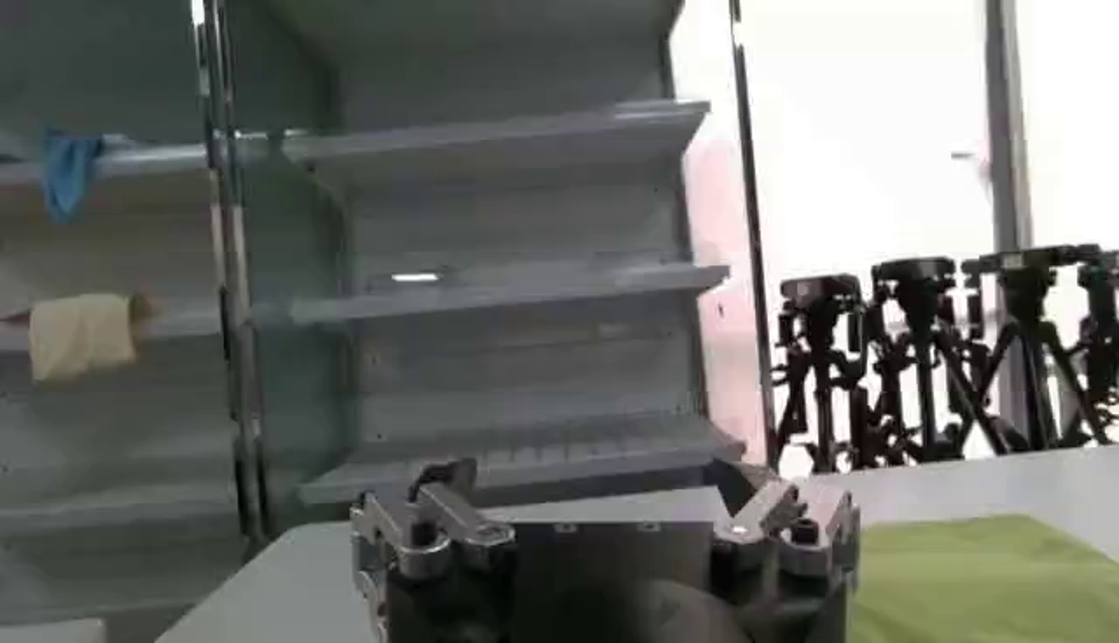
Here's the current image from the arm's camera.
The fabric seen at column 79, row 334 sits 43.9 inches from the camera.
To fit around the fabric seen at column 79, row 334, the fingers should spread 7.3 inches.
